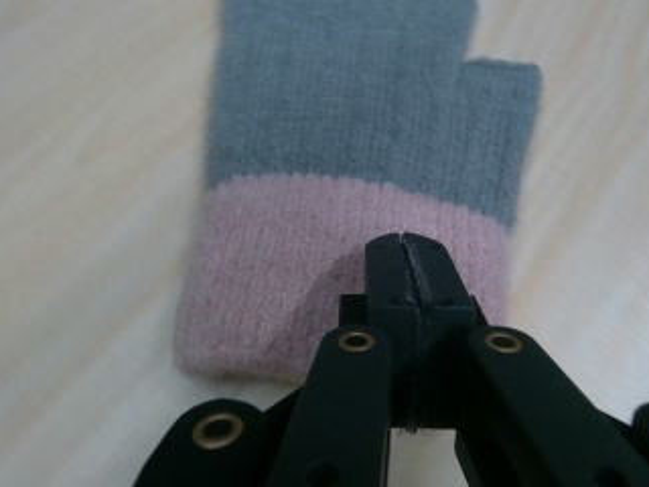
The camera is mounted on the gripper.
(1) Which lies at a shorter distance from the camera: the surface at (278,163) or the surface at (122,370)?
Solution: The surface at (122,370)
(2) Where along the depth axis is the bench at (55,203), counting from the camera, in cm? Round it.
Solution: 14cm
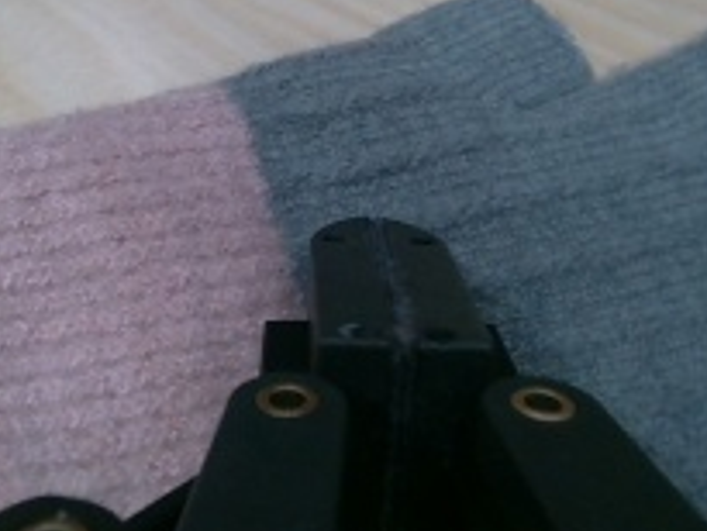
(3) Which lies at a shorter distance from the camera: the surface at (370,398) or the pink cuff at (112,281)?
Solution: The surface at (370,398)
(4) Where along the depth axis is the surface at (446,174), counting from the camera, in cm? Round it.
Solution: 12cm
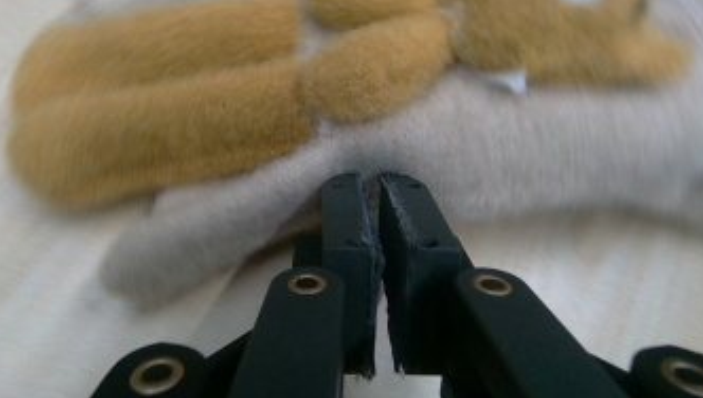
(5) Which lies at a shorter distance from the camera: the surface at (125,202) or the surface at (701,81)?
Solution: The surface at (125,202)
(6) Where along the depth axis is the plush at (231,87), counting from the camera, in cm? Round it.
Solution: 10cm
